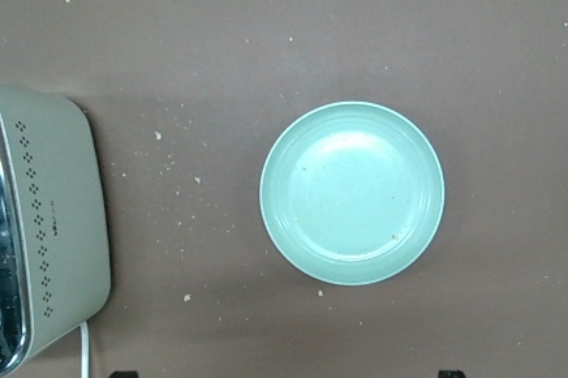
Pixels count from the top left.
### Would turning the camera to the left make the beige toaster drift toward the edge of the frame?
no

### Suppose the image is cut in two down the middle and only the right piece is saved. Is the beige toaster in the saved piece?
no

